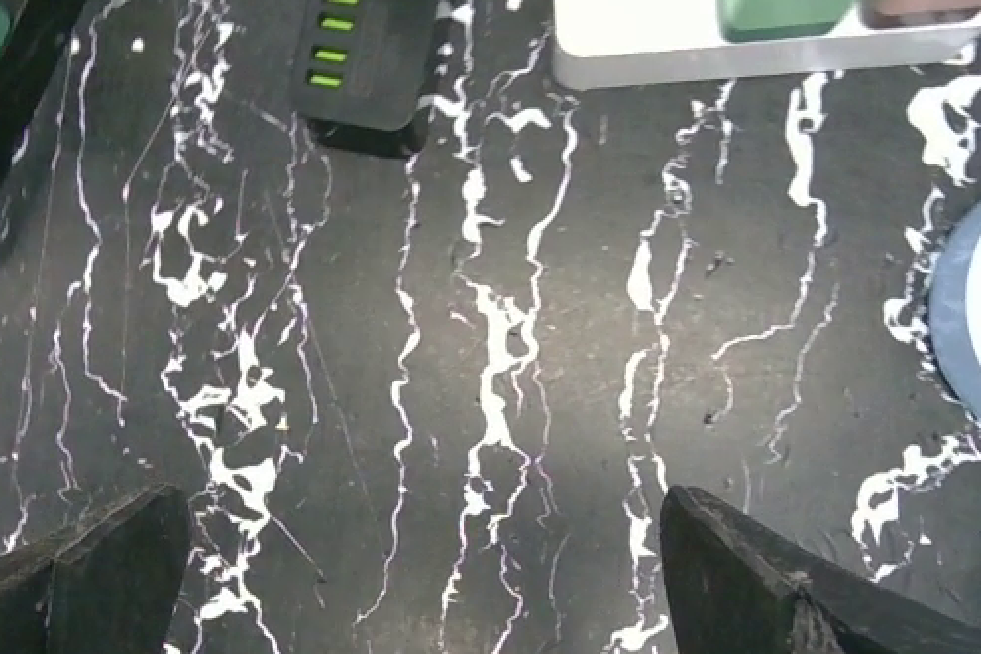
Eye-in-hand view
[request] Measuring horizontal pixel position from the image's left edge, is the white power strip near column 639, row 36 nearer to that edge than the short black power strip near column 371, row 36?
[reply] no
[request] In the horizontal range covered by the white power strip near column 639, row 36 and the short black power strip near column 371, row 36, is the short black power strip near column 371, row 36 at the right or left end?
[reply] left
